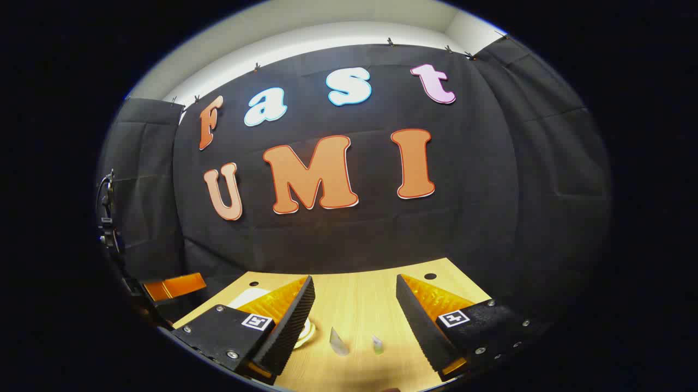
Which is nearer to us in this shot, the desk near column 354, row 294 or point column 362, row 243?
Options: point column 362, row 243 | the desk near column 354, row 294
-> the desk near column 354, row 294
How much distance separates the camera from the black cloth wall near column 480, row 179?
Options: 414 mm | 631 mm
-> 631 mm
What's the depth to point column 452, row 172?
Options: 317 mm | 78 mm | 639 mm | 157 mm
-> 639 mm
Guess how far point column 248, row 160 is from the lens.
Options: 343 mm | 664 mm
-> 664 mm
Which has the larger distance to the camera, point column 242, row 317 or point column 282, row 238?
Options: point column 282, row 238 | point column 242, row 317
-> point column 282, row 238
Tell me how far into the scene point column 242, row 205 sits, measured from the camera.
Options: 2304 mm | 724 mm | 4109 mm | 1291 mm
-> 724 mm
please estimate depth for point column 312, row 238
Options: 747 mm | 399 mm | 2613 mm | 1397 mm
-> 747 mm
